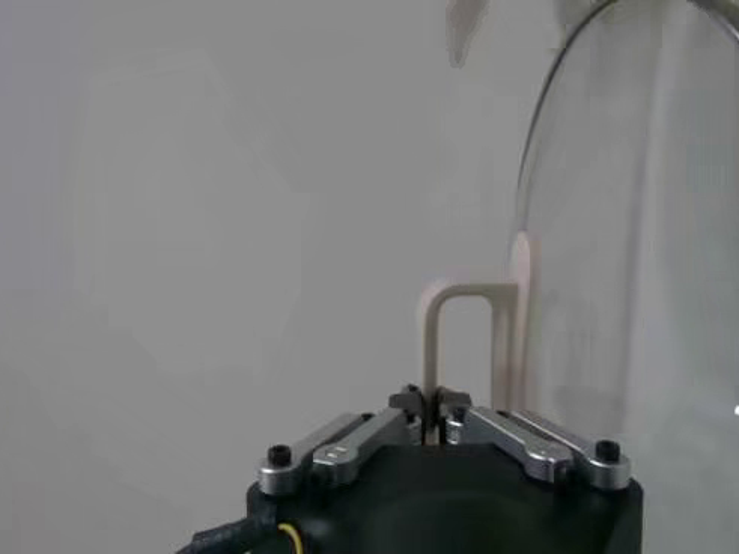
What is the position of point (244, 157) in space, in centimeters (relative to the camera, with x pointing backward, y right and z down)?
(-54.8, -13.5, -13.0)

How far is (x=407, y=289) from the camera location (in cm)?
54.2

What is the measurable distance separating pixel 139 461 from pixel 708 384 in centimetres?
61.5

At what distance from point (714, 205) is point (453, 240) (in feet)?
0.810

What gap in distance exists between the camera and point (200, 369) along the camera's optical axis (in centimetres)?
59.4

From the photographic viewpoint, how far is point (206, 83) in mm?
546

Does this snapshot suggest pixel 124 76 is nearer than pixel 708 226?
No

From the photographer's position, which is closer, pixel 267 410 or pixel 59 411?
pixel 267 410

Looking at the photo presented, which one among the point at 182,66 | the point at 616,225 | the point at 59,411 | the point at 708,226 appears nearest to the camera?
the point at 708,226

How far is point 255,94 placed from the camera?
1.772 feet

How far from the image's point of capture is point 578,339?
511 millimetres

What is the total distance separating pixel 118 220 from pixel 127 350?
15.3 cm

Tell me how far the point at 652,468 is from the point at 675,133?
29.1 centimetres

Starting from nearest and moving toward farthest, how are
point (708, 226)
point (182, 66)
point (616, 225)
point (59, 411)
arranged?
point (708, 226) → point (616, 225) → point (182, 66) → point (59, 411)

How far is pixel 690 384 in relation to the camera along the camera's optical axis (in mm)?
356

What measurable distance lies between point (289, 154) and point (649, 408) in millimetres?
438

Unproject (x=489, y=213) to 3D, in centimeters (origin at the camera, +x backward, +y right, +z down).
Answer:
(-51.7, 12.8, -6.7)

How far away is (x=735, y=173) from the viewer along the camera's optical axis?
0.309m

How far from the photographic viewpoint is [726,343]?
309mm

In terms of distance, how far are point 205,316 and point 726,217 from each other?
0.514 meters

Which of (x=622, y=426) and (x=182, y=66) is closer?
(x=622, y=426)

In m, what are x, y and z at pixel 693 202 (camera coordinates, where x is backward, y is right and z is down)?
(-0.367, 0.252, -0.058)

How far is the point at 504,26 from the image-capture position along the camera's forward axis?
49.5cm
